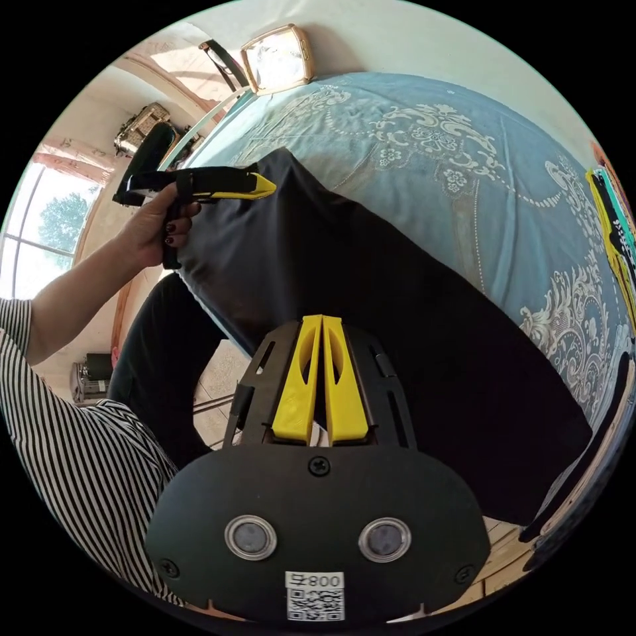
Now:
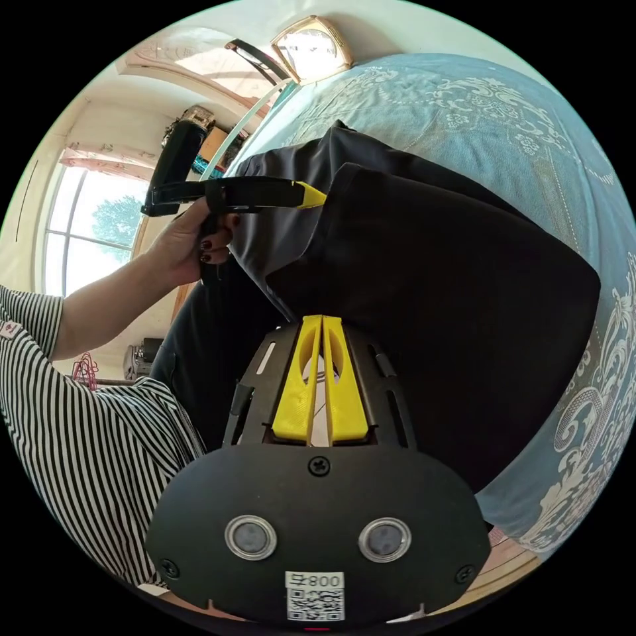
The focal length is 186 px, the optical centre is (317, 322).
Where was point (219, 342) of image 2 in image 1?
[170, 359]
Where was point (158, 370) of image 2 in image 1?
[117, 390]
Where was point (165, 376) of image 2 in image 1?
[124, 396]
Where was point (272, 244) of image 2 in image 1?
[215, 269]
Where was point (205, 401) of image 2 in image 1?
[164, 416]
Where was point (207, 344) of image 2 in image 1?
[159, 361]
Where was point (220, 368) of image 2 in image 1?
[174, 384]
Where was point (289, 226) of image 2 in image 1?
[230, 253]
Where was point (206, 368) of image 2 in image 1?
[161, 385]
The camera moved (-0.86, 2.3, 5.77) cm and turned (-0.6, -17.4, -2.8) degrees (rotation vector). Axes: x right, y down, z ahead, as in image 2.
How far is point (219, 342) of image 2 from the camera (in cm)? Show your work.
Match in image 1: (170, 359)
Lens distortion: too large to triangulate
Depth ≈ 36.9 cm
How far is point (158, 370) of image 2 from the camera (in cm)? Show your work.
Match in image 1: (117, 390)
Lens distortion: too large to triangulate
Depth ≈ 31.4 cm
